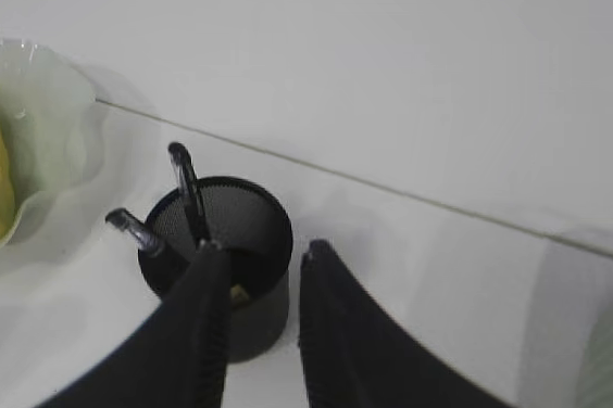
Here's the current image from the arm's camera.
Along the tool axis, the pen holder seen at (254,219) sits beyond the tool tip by 7.3 inches.
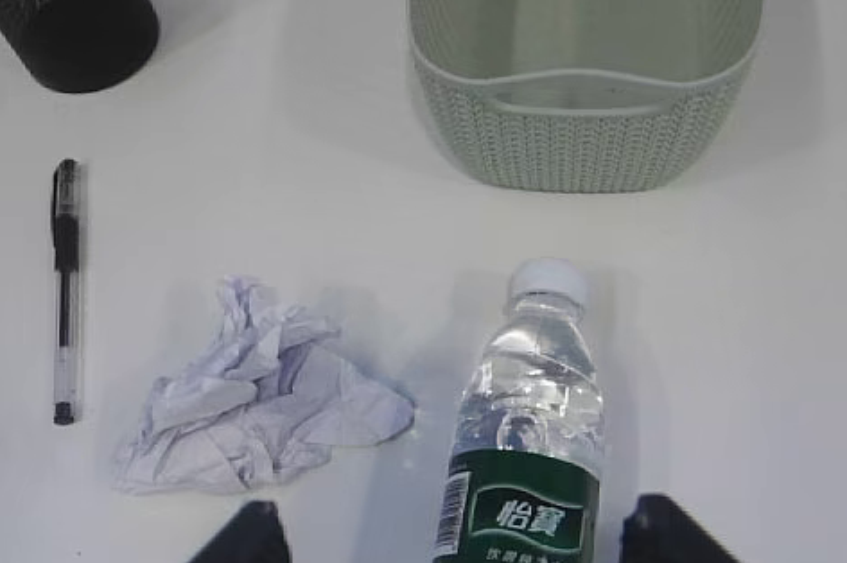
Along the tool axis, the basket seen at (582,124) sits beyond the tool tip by 10.9 inches.
